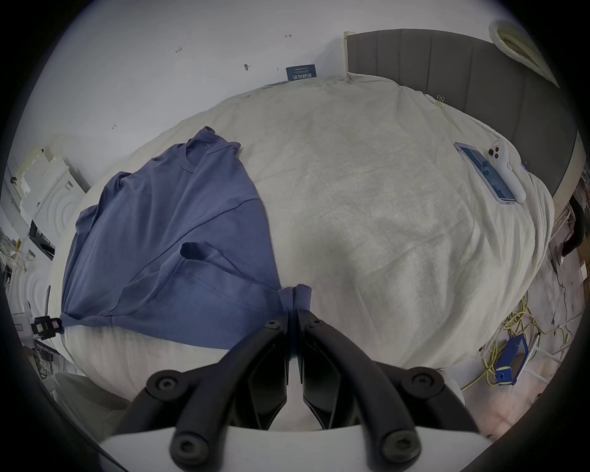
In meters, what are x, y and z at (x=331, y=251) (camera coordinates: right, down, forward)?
(0.031, 0.013, 0.147)

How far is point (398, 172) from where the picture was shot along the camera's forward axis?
18.7 cm

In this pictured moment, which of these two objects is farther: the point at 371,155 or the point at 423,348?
the point at 371,155

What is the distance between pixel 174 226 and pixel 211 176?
90mm

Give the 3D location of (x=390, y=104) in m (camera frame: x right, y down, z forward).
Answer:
(0.234, -0.326, 0.309)

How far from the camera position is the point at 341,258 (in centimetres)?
14.2

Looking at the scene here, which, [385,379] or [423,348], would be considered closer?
[385,379]

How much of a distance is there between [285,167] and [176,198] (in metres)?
0.174

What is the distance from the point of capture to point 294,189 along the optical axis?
195 mm

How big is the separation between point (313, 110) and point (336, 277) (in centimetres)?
37.5

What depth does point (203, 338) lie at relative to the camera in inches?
5.33

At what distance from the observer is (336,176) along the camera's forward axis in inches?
7.77

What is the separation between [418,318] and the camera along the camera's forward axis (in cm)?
10.3

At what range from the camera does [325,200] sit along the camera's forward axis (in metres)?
0.179

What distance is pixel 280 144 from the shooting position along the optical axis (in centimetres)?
25.9

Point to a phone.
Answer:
(485, 172)

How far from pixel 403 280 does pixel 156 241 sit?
0.293m

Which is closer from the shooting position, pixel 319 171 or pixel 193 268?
pixel 193 268
